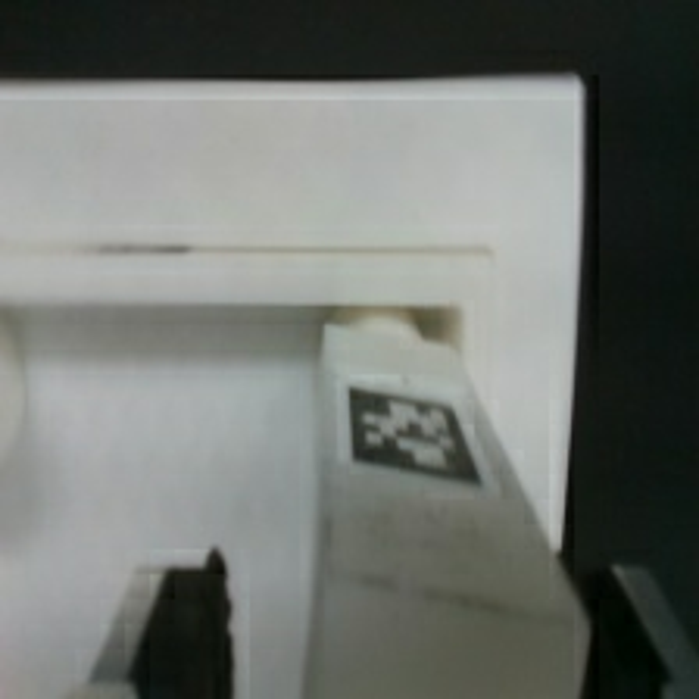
Work out how far the point at (x=575, y=313) is from the camera's viewpoint. Give it in centimetres.
Answer:
14.7
Could you estimate how far the point at (x=32, y=319) is from the camera (centimetres)?
Answer:
13.8
In this picture, how far from the camera is the point at (x=14, y=107) (centimetres)?
Answer:
11.2
